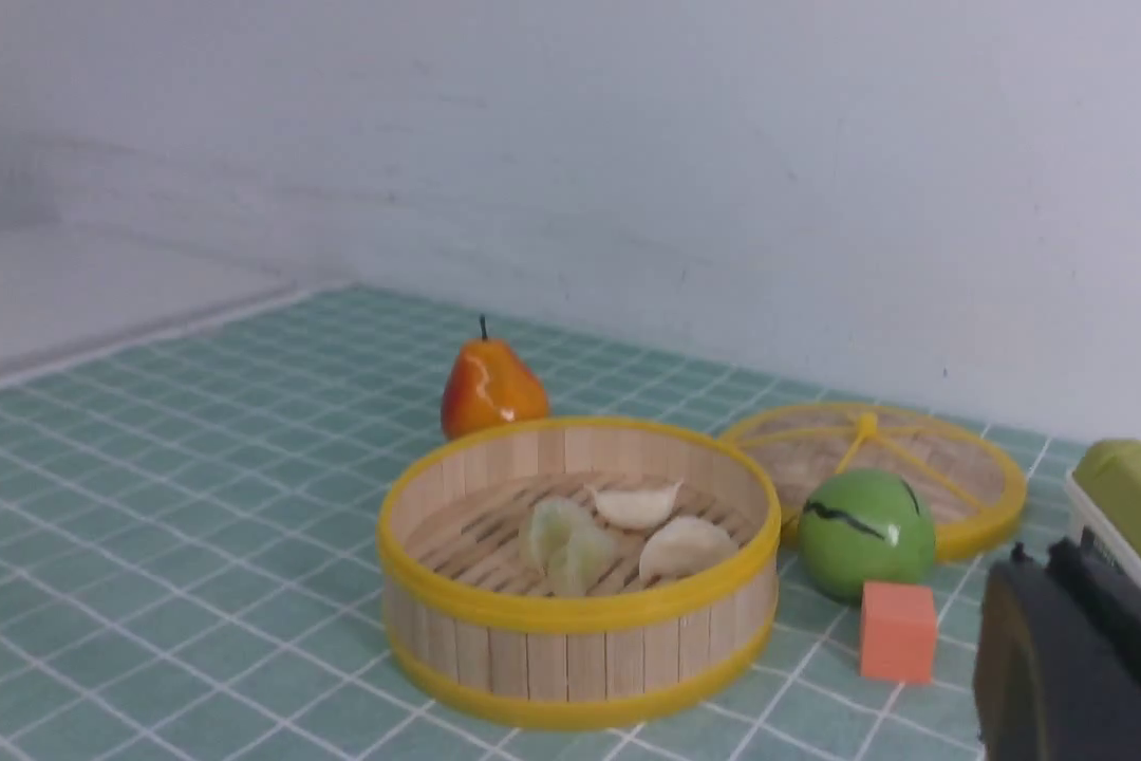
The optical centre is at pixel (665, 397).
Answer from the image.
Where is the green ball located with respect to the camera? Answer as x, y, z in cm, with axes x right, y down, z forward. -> (11.4, 7.5, 53.8)
